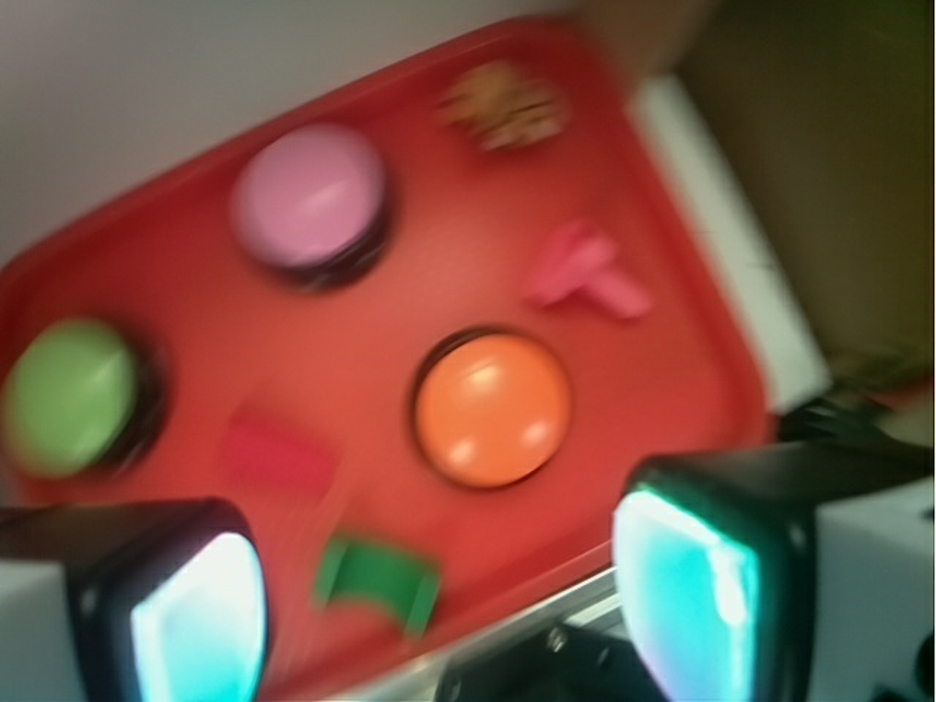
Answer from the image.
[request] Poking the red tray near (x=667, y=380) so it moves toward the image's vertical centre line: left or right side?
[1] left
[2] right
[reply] [2] right
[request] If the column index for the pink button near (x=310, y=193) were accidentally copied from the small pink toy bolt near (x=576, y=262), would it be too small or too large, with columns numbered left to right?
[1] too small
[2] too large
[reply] [2] too large
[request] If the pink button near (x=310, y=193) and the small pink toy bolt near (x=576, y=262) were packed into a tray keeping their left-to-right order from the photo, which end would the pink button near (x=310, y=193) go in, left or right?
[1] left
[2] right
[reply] [1] left
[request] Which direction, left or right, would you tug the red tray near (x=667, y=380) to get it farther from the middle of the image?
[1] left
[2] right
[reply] [2] right
